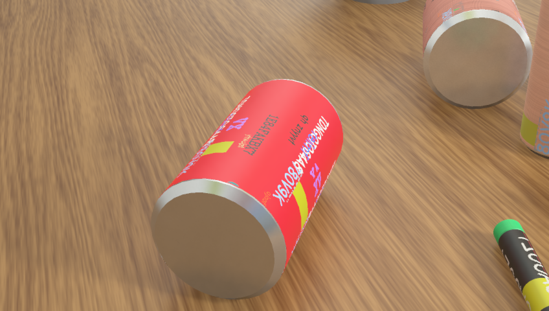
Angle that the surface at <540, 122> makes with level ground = 90 degrees
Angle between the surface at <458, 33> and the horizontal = 90 degrees
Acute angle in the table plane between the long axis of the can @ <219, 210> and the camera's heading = 19 degrees
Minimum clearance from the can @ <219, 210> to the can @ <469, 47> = 12 cm
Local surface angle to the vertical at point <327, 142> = 21 degrees
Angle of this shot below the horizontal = 29 degrees
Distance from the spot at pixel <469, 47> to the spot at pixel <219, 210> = 26 cm
